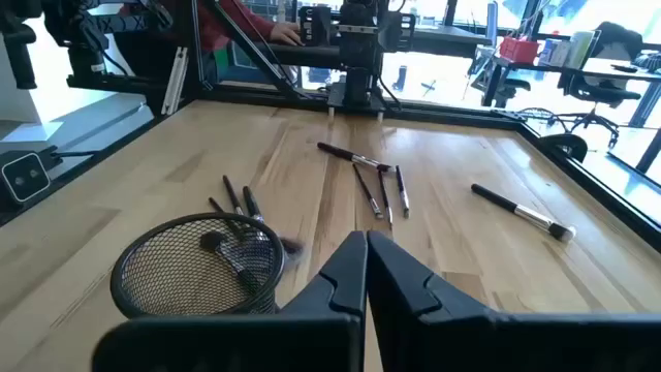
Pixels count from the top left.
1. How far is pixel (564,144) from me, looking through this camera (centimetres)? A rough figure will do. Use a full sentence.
Pixel (564,144) is at a depth of 64 cm.
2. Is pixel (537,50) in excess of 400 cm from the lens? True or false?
false
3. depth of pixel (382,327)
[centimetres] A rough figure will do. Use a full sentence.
Pixel (382,327) appears at a camera distance of 8 cm.
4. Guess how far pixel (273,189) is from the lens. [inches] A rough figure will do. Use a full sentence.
Pixel (273,189) sits 17 in from the camera.
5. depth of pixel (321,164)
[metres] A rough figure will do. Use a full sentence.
The camera is separated from pixel (321,164) by 0.52 m.
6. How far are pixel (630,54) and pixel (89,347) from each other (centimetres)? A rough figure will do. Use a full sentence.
The direct distance between pixel (630,54) and pixel (89,347) works out to 412 cm.
